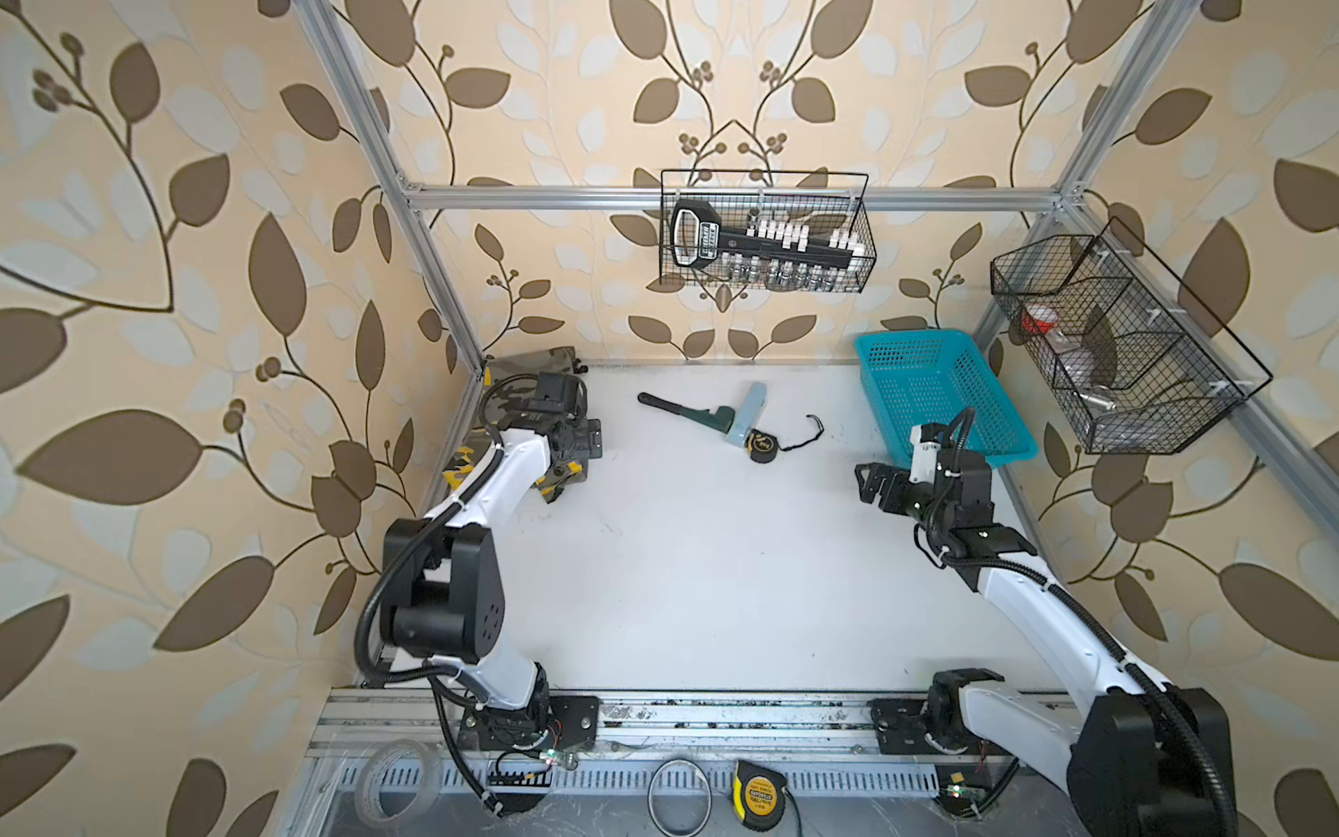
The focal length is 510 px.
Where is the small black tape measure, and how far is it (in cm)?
(761, 447), 103.9 cm
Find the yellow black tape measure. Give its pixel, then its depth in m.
(757, 795), 0.677 m
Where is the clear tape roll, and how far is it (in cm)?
(397, 784), 71.4 cm
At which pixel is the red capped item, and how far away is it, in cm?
(1040, 319), 82.1 cm
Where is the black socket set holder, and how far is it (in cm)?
(698, 238), 86.6 cm
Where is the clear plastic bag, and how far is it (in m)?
(1077, 366), 0.815 m
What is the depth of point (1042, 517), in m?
1.015
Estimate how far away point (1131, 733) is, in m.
0.396
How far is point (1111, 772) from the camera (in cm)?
40.9
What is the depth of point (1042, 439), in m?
1.015
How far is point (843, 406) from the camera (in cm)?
114.6
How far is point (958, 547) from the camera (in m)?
0.613
